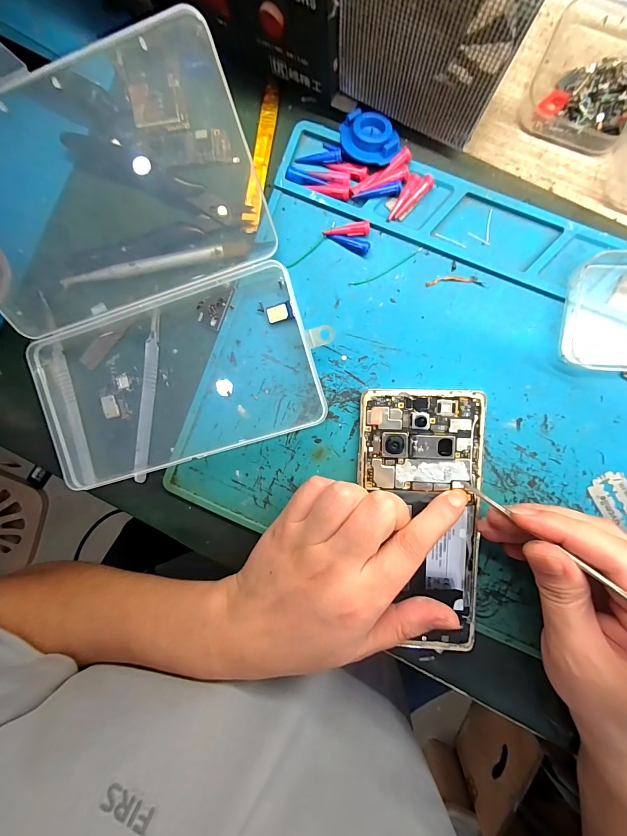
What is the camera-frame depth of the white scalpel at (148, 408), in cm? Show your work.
Edges: (156, 312), (139, 483)
Actual size across the line of sight ≈ 11.5 cm
Size in the image = √((156 - 139)² + (483 - 312)²) = 172 px
Focal length ≈ 340 px
Distance from the camera = focal length · actual size / size in the image = 340 · 11.5 / 172 = 22.7 cm
